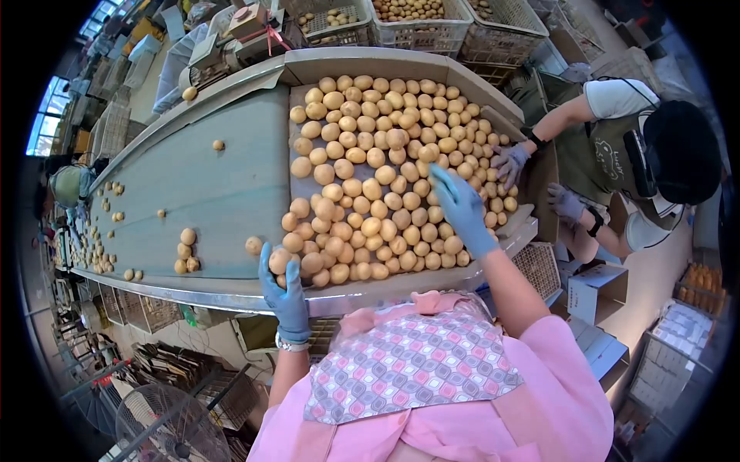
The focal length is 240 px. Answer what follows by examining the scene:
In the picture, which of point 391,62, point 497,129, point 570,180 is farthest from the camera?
point 570,180

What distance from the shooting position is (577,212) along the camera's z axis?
0.516 metres

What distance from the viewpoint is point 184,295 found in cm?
47.3

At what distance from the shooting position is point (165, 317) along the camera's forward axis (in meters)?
0.908

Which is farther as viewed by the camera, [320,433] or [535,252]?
[535,252]

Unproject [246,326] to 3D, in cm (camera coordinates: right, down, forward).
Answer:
(-57.0, 39.6, 85.8)

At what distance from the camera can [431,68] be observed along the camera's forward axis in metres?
0.485

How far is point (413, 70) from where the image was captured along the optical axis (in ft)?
1.620

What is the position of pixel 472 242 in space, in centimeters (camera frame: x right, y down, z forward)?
(17.5, 1.2, 40.9)

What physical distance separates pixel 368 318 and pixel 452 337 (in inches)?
5.15

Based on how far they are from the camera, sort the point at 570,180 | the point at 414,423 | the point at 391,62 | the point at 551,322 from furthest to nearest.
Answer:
the point at 570,180 → the point at 391,62 → the point at 551,322 → the point at 414,423

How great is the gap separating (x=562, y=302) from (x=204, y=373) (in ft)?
9.165

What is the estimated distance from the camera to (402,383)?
21.3 cm

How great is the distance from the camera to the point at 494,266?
39.2 cm

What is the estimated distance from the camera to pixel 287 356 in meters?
0.380

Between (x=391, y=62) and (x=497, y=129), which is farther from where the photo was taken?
(x=497, y=129)

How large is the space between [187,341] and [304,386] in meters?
2.423

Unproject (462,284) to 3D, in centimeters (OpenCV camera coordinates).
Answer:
(20.3, 11.9, 53.3)

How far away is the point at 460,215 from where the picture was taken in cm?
40.6

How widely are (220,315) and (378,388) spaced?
3.850 feet

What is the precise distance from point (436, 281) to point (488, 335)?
0.283 metres

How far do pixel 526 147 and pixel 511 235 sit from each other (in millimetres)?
278

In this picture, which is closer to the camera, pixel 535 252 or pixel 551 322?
pixel 551 322
